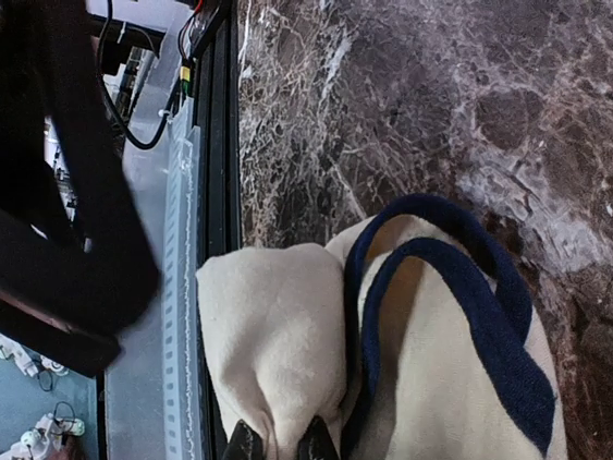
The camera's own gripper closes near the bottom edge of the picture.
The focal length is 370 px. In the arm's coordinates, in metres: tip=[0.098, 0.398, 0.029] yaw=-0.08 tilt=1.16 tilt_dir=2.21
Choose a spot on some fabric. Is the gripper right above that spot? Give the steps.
Fabric: pixel (443, 380)
Going straight down, the gripper lands at: (334, 442)
Error right in the image ≈ 0.043 m
Error up in the image ≈ 0.018 m
Image right, in the arm's axes = (cos(yaw), sin(yaw)) = (cos(-0.08), sin(-0.08)) = (0.997, -0.080)
Image up, in the arm's axes = (-sin(yaw), cos(yaw)) = (0.080, 0.997)
Move = error right · image right + error up · image up = 0.043 · (0.997, -0.080) + 0.018 · (0.080, 0.997) = (0.044, 0.015) m
Goal = tip + move = (0.098, 0.398) + (0.044, 0.015) = (0.142, 0.413) m
Distance to move = √(0.044² + 0.015²) = 0.046 m
Lined up (within 0.02 m)? 0.046 ≥ 0.02, so no
